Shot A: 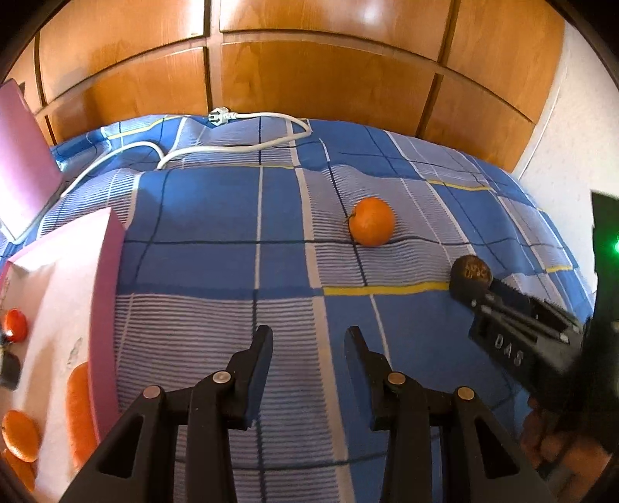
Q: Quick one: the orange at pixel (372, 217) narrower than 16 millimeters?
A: Nope.
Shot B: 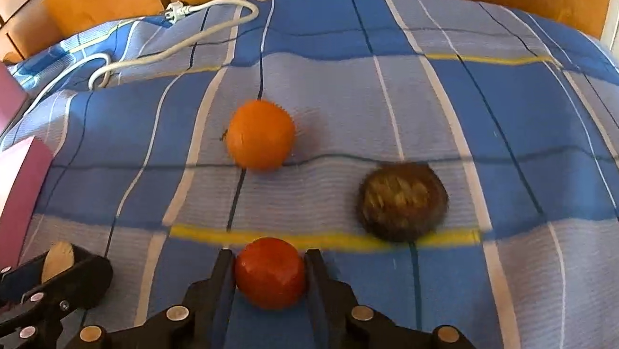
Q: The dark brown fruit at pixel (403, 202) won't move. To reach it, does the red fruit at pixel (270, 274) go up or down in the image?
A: Up.
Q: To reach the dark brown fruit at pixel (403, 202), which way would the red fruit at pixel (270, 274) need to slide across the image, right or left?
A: Right.
